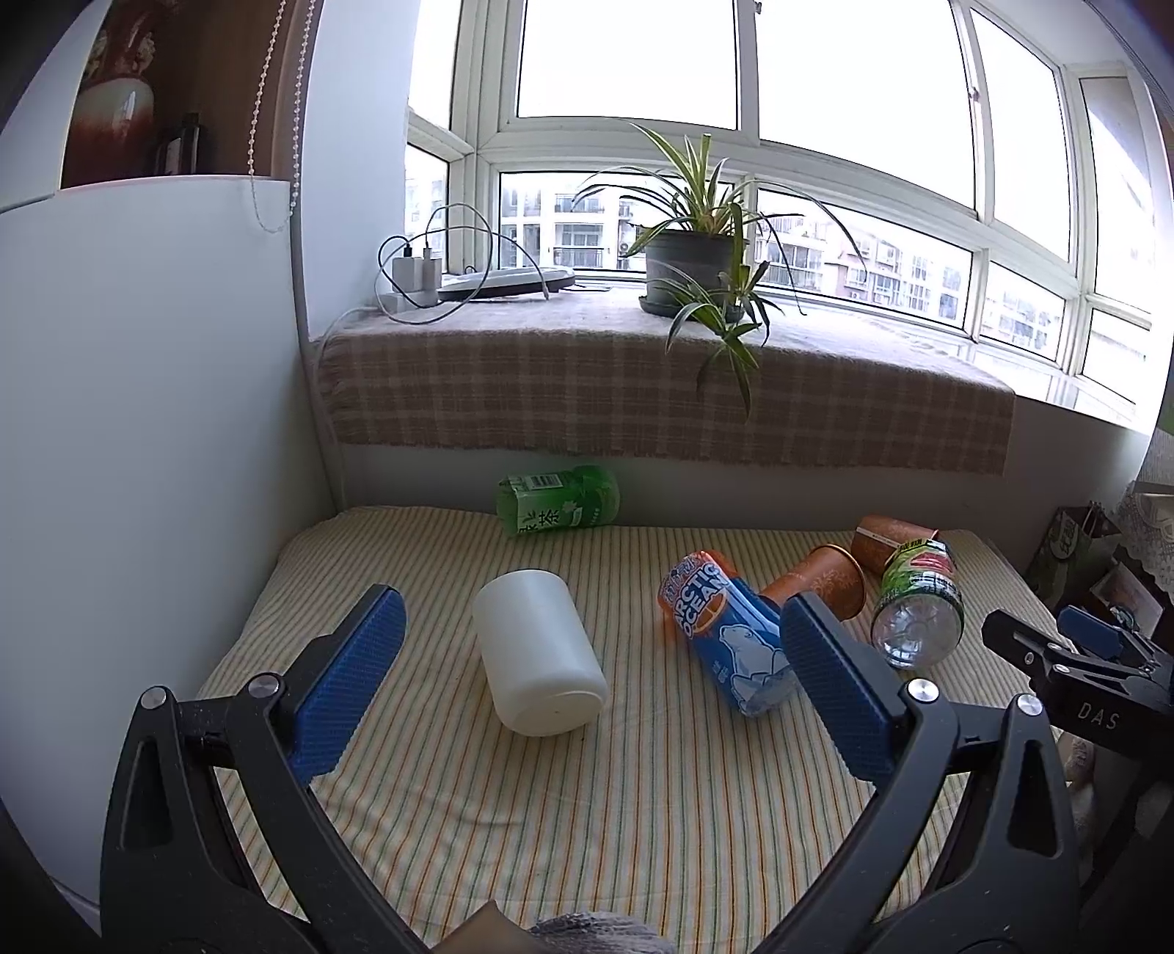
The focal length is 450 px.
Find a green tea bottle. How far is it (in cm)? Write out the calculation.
Location: (558, 499)
Edge pixels: (496, 505), (618, 492)
Size in the image = √((618 − 496)² + (505 − 492)²) = 123 px
True size ≈ 12.5 cm
Depth = focal length × true size ÷ size in the image = 450 × 12.5 ÷ 123 = 45.7 cm
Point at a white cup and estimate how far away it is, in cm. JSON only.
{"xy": [540, 654], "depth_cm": 24.7}
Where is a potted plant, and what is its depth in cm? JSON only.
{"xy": [698, 257], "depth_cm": 50.8}
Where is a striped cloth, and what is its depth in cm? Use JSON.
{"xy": [588, 808], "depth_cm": 21.2}
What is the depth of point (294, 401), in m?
0.437
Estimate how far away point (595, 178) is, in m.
0.992
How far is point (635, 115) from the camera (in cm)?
90.9
